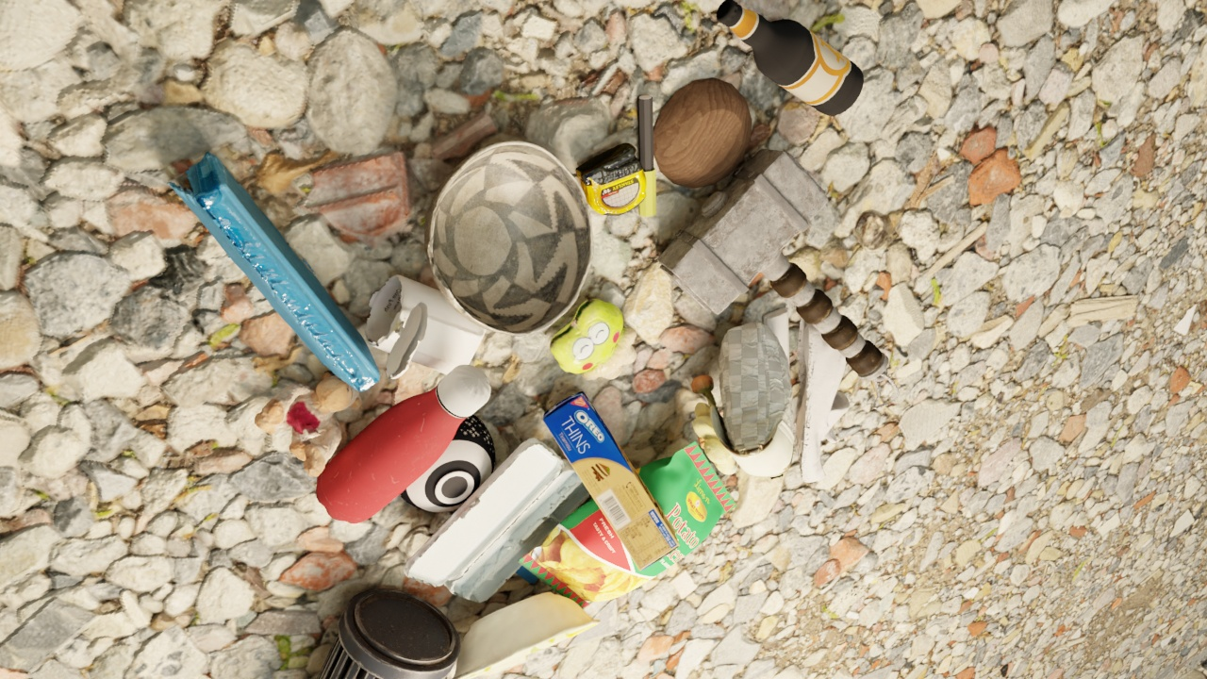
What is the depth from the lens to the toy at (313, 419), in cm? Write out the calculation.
Edge pixels: (336, 377), (277, 448)
Real span across the view ≈ 9.0 cm
Apparent span = √((336 − 277)² + (448 − 377)²) = 92 px
Focal length ≈ 870 px
Depth = focal length × real span ÷ apparent span = 870 × 9.0 ÷ 92 = 85.1 cm
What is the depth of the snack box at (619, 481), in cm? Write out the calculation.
Edge pixels: (561, 401), (661, 558)
Real span across the view ≈ 21.2 cm
Apparent span = √((661 − 561)² + (558 − 401)²) = 186 px
Depth = focal length × real span ÷ apparent span = 870 × 21.2 ÷ 186 = 99.2 cm
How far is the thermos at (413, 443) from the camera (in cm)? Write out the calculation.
Edge pixels: (326, 512), (484, 372)
Real span across the view ≈ 20.7 cm
Apparent span = √((484 − 326)² + (512 − 372)²) = 211 px
Depth = focal length × real span ÷ apparent span = 870 × 20.7 ÷ 211 = 85.4 cm
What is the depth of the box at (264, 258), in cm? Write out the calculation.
Edge pixels: (190, 167), (374, 384)
Real span across the view ≈ 25.0 cm
Apparent span = √((374 − 190)² + (384 − 167)²) = 285 px
Depth = focal length × real span ÷ apparent span = 870 × 25.0 ÷ 285 = 76.3 cm
